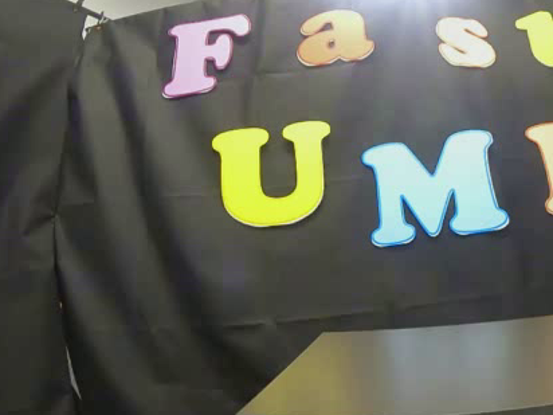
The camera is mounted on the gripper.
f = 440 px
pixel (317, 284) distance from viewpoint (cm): 110.1
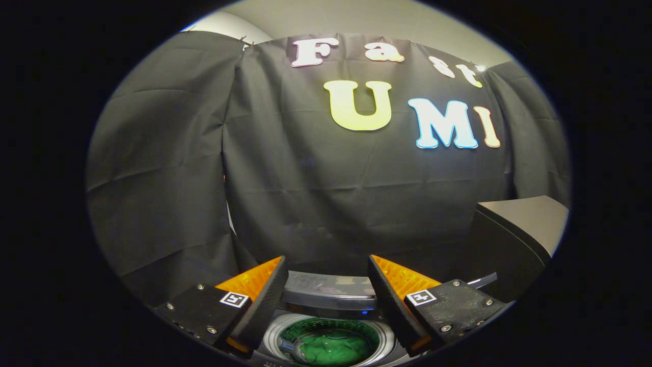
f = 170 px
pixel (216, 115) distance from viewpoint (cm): 52.7
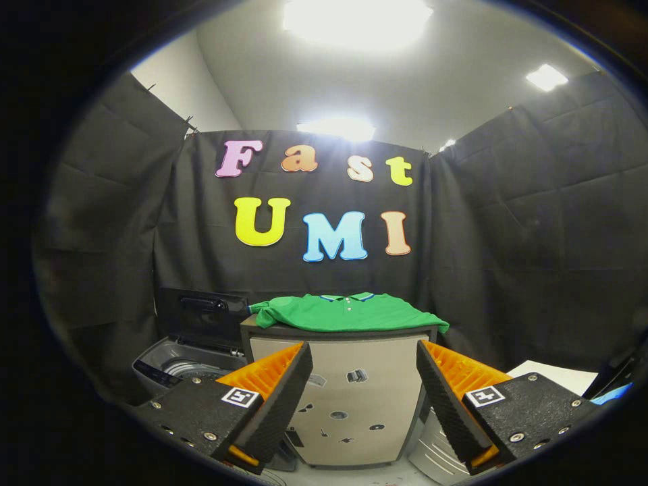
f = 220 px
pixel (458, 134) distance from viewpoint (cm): 239.1
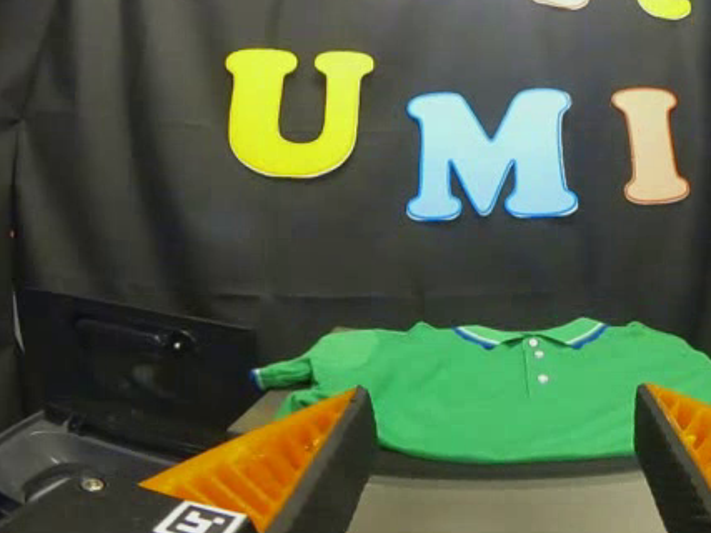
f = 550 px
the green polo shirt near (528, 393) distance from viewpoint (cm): 40.1
